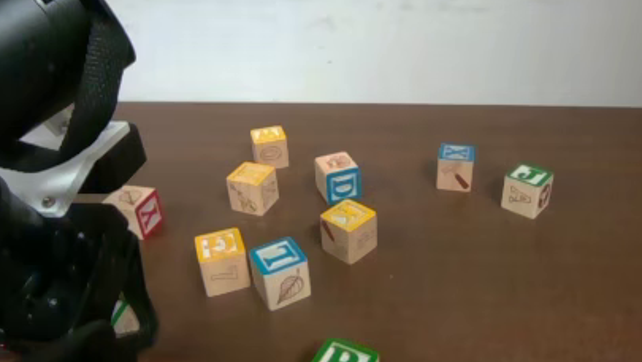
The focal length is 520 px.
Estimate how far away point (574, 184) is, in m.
0.465
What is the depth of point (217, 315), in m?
0.333
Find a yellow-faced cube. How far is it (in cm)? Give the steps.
Pixel: (347, 219)
Endpoints: (348, 200), (348, 262)
Size in pixels = 262 - 200 = 62 px
True size ≈ 4.5 cm
Distance from the camera = focal length · true size / size in pixels = 520 · 4.5 / 62 = 37.7 cm
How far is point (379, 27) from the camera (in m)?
0.586
